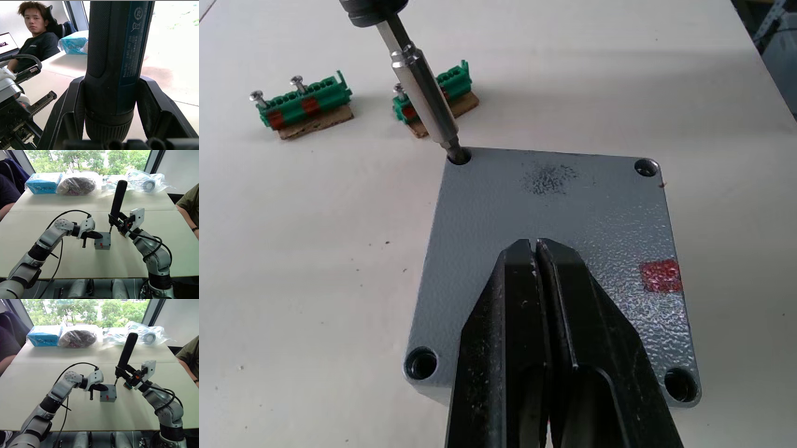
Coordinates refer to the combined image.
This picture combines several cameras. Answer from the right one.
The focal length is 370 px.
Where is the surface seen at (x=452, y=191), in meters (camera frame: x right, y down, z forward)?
(-0.015, -0.010, 0.116)

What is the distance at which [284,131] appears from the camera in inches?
8.04

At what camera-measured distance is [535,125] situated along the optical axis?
0.210m

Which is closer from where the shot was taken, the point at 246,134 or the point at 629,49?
the point at 246,134

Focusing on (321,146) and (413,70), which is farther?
(321,146)

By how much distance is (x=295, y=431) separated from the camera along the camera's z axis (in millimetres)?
131

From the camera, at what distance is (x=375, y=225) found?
0.176m

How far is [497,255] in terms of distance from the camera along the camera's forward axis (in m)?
0.101

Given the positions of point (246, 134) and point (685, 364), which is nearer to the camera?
point (685, 364)

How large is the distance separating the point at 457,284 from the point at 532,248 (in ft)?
0.073

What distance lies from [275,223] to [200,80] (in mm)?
135

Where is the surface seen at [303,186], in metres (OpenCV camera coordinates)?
(-0.101, -0.019, 0.188)

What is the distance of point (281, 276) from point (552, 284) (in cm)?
13.6

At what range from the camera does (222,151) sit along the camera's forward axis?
0.200 m

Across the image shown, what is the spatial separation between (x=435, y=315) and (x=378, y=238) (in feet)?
0.297

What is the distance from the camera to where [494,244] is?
10.3 centimetres

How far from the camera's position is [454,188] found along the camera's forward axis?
0.117 m
